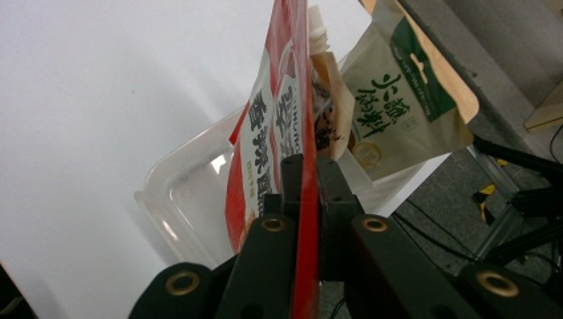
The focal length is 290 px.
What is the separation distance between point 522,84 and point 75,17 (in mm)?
1735

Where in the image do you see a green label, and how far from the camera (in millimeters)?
(399, 106), 251 millimeters

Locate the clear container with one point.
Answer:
(189, 193)

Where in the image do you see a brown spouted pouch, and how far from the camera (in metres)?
(327, 100), 0.203 metres

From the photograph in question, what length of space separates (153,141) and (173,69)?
0.085 metres

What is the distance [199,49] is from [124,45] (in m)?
0.079

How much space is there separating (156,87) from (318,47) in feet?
0.664

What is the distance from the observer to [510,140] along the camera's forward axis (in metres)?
1.250

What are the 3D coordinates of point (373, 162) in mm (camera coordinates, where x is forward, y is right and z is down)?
(281, 91, 4)

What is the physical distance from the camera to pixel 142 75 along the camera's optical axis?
30.7 centimetres

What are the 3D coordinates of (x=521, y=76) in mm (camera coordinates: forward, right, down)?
(1368, 1148, -395)

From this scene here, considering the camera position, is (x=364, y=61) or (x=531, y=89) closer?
(x=364, y=61)

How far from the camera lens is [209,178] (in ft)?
0.972

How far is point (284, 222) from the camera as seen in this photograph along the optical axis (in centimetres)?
7.4

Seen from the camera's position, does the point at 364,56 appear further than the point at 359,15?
No

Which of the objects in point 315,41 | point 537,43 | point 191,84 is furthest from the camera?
point 537,43

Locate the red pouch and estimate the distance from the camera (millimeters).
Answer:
(266, 146), 161 millimeters

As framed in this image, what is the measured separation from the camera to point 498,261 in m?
1.049

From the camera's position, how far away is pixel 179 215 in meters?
0.280

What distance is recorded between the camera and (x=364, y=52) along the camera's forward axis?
25.8 centimetres

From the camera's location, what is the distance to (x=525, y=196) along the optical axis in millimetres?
1142
